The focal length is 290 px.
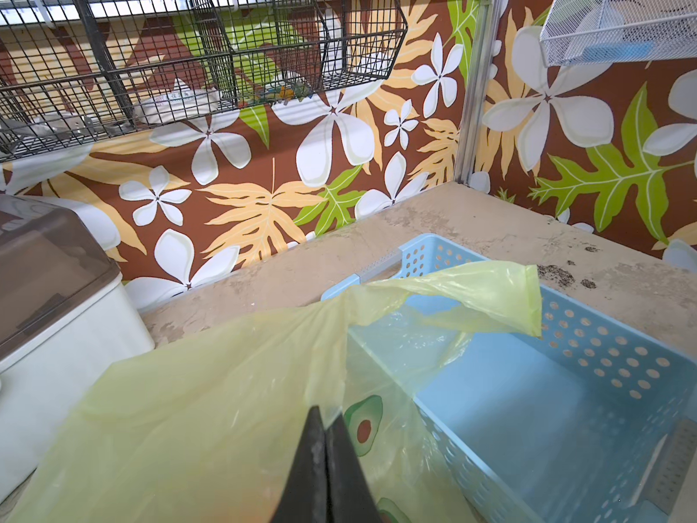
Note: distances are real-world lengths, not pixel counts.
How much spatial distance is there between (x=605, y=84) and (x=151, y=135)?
0.750 m

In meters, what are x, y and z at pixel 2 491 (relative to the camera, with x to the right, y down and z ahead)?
(-0.343, 0.213, 0.262)

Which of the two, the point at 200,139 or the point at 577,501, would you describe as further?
the point at 200,139

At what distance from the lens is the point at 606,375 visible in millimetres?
331

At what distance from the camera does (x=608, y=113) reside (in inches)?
21.74

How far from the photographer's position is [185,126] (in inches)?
16.73

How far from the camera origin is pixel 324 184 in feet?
2.012

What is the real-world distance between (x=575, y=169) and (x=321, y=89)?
1.785 feet

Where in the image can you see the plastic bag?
(201, 408)

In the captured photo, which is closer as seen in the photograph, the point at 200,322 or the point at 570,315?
the point at 570,315

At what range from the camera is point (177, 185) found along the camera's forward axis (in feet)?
1.487

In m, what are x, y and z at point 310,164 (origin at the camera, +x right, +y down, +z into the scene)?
(-0.077, -0.181, 0.573)

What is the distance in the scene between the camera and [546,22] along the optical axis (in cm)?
45.4

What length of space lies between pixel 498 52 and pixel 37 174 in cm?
86.2

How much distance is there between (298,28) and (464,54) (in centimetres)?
40.8

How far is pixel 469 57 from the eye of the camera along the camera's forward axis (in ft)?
2.233

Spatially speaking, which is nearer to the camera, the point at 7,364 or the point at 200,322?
the point at 7,364

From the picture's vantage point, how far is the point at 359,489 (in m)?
0.064
